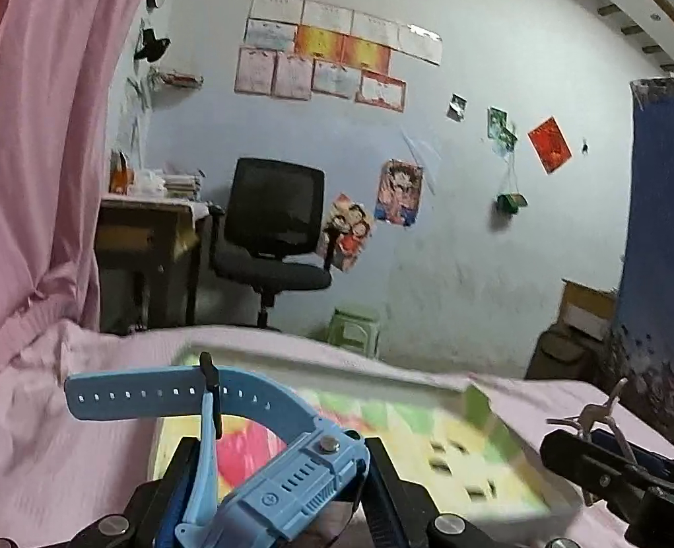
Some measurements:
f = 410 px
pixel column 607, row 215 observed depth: 271.2cm
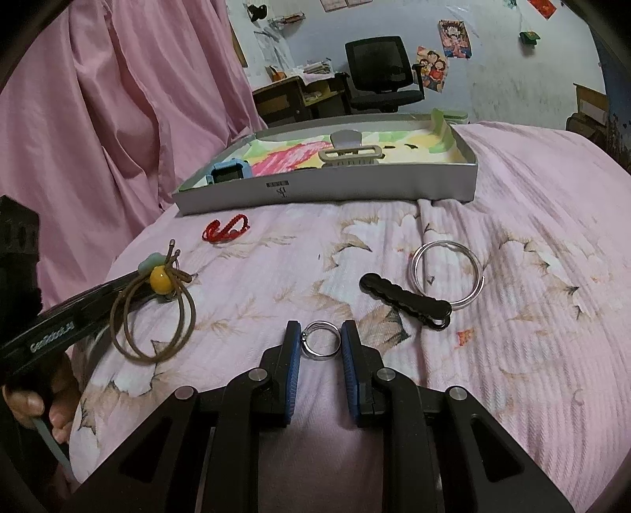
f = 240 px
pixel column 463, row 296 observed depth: 11.6cm
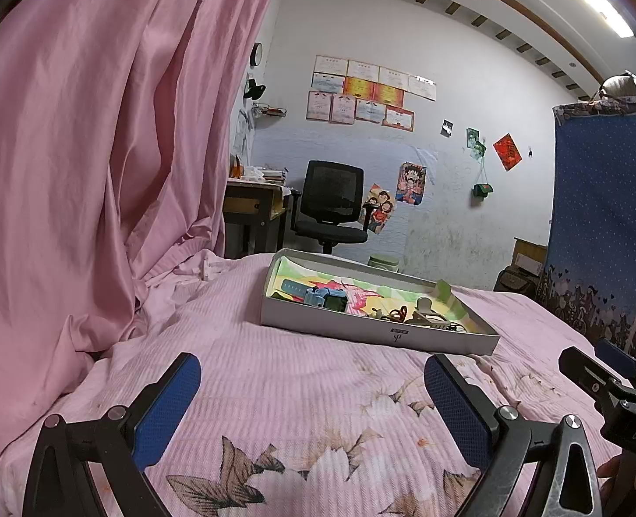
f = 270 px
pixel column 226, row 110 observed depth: 89.9cm
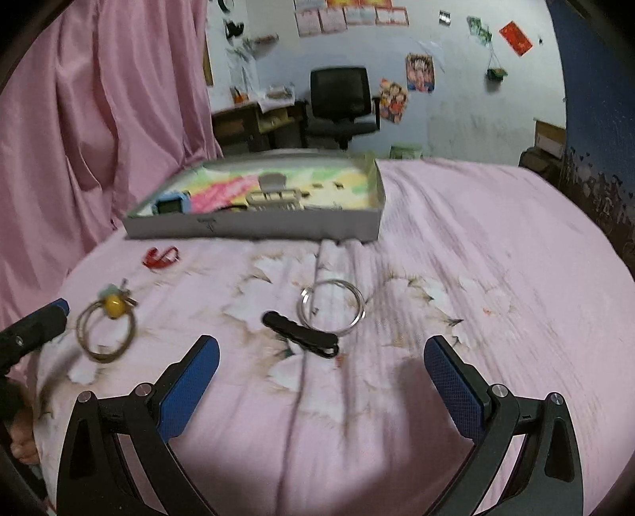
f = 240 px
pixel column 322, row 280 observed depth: 18.7cm
